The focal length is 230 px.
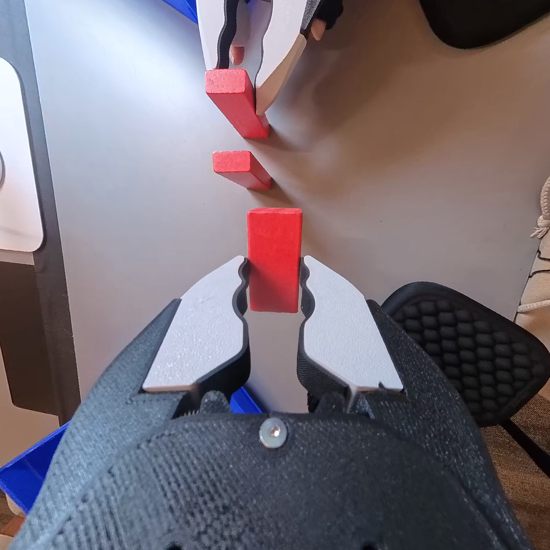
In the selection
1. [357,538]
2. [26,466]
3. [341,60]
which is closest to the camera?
[357,538]

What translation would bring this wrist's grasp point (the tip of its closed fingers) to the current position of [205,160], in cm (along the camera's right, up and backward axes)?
(-7.8, 12.2, -11.8)

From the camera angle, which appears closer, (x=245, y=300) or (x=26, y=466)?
(x=245, y=300)

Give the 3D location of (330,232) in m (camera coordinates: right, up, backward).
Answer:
(0.063, 0.048, -0.260)

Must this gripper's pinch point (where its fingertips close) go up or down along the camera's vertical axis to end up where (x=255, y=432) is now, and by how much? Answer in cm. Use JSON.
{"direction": "down", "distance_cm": 4.3}

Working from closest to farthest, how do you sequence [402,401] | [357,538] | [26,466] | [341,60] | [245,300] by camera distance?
[357,538] → [402,401] → [245,300] → [341,60] → [26,466]

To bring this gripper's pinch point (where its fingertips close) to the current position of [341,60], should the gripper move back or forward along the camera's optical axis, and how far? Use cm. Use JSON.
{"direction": "forward", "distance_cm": 7.9}

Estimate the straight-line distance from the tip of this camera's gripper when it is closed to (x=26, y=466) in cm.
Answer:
44.2

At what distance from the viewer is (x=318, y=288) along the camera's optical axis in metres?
0.100

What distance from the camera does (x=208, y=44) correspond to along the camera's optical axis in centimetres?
16.6

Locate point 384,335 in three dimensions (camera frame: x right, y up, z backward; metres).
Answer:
(0.037, -0.021, -0.078)

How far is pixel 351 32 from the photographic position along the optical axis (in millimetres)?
217

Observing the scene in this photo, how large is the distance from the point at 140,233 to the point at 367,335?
30.5cm

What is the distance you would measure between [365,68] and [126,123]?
263mm

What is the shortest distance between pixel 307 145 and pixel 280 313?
19.3 cm

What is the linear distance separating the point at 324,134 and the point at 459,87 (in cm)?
12.6

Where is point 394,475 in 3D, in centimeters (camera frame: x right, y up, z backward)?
(2.3, -3.8, -4.4)

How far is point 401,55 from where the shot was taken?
21.5cm

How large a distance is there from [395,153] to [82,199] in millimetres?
373

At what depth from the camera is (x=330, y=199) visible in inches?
9.94

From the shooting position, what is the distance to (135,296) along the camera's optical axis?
31.5cm

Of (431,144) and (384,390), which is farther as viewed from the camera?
(431,144)

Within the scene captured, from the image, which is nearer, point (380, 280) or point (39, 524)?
point (39, 524)

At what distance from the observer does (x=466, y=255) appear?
24.4 cm

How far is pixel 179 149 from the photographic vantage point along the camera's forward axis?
26.4 centimetres

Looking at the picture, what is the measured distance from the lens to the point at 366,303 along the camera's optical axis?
0.092 meters

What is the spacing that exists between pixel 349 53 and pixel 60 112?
13.02 inches
